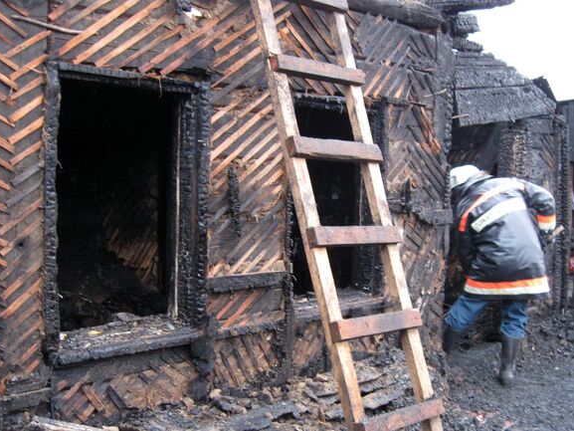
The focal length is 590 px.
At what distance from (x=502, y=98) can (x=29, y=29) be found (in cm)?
589

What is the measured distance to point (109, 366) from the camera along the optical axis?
404 cm

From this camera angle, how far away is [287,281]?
16.2ft

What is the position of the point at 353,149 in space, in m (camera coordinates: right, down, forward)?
(0.42, -0.41, 3.65)

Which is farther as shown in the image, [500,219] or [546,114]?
[546,114]

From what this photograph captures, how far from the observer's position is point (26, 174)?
11.8ft

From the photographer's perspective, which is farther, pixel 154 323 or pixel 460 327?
pixel 460 327

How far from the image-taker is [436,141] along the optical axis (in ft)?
20.5

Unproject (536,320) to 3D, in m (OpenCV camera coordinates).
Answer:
(3.51, 1.47, 8.19)

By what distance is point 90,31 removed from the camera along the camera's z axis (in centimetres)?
380

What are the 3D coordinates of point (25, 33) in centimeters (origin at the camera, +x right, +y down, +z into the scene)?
(-158, -110, 357)

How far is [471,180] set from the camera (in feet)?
19.9

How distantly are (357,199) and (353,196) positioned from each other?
0.64m

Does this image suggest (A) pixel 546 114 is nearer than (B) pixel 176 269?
No

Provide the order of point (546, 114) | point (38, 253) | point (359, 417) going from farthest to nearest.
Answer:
point (546, 114), point (38, 253), point (359, 417)

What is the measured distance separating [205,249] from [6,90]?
5.60 feet

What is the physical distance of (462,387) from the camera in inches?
236

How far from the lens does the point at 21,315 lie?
3638 mm

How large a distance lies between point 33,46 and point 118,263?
4465 millimetres

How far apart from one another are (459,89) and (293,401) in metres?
4.18

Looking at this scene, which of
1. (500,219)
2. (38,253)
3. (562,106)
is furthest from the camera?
(562,106)

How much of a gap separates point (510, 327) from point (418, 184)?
1.74 metres

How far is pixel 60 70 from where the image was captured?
3.72m
